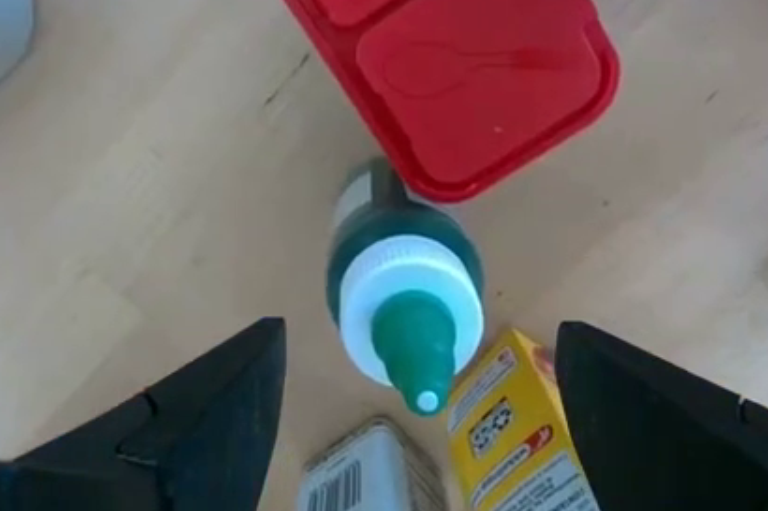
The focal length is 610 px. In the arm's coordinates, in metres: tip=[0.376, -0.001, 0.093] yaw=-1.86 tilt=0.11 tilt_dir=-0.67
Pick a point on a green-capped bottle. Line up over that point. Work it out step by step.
Green-capped bottle: at (405, 294)
Going straight down, the gripper lands at: (419, 345)
Error right in the image: about -0.003 m
Error up in the image: about 0.010 m
Image right, in the arm's axes = (cos(yaw), sin(yaw)) = (cos(-1.86), sin(-1.86)) = (-0.285, -0.958)
Image up, in the arm's axes = (-sin(yaw), cos(yaw)) = (0.958, -0.285)
Move = error right * image right + error up * image up = -0.003 * (-0.285, -0.958) + 0.010 * (0.958, -0.285) = (0.010, 0.000) m
Goal = tip + move = (0.376, -0.001) + (0.010, 0.000) = (0.386, -0.001) m
Length of the move = sqrt(0.010^2 + 0.000^2) = 0.010 m
Lined up before the move (within 0.02 m)? 0.010 < 0.02, so yes
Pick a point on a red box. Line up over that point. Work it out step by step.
Red box: at (443, 32)
Going straight down, the gripper lands at: (419, 345)
Error right in the image: about 0.005 m
Error up in the image: about 0.055 m
Image right, in the arm's axes = (cos(yaw), sin(yaw)) = (cos(-1.86), sin(-1.86)) = (-0.285, -0.958)
Image up, in the arm's axes = (-sin(yaw), cos(yaw)) = (0.958, -0.285)
Move = error right * image right + error up * image up = 0.005 * (-0.285, -0.958) + 0.055 * (0.958, -0.285) = (0.051, -0.020) m
Goal = tip + move = (0.376, -0.001) + (0.051, -0.020) = (0.427, -0.021) m
Length of the move = sqrt(0.051^2 + (-0.020)^2) = 0.055 m
Lined up before the move (within 0.02 m)? 0.055 >= 0.02, so no
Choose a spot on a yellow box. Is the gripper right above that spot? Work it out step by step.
Yellow box: at (525, 461)
Going straight down, the gripper lands at: (419, 345)
Error right in the image: about 0.035 m
Error up in the image: about -0.053 m
Image right, in the arm's axes = (cos(yaw), sin(yaw)) = (cos(-1.86), sin(-1.86)) = (-0.285, -0.958)
Image up, in the arm's axes = (-sin(yaw), cos(yaw)) = (0.958, -0.285)
Move = error right * image right + error up * image up = 0.035 * (-0.285, -0.958) + (-0.053) * (0.958, -0.285) = (-0.061, -0.018) m
Goal = tip + move = (0.376, -0.001) + (-0.061, -0.018) = (0.315, -0.019) m
Length of the move = sqrt((-0.061)^2 + (-0.018)^2) = 0.064 m
Lined up (within 0.02 m)? 0.064 >= 0.02, so no
